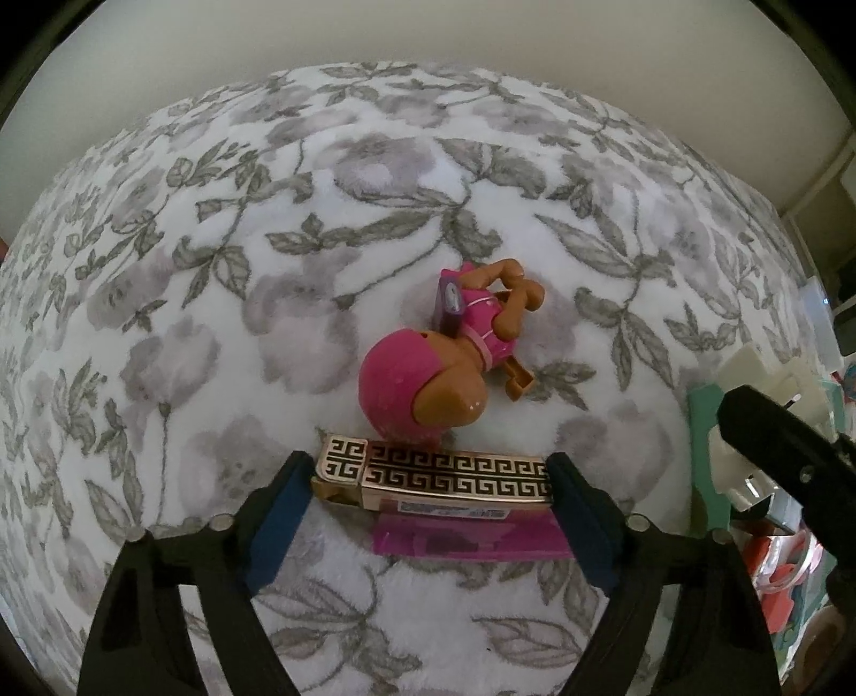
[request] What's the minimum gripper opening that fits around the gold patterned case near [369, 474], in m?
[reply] roughly 0.022 m
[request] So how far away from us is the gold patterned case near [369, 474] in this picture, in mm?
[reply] roughly 100 mm
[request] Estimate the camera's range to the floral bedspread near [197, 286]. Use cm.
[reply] roughly 13.6 cm
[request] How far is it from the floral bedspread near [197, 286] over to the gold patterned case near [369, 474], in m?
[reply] roughly 0.131 m
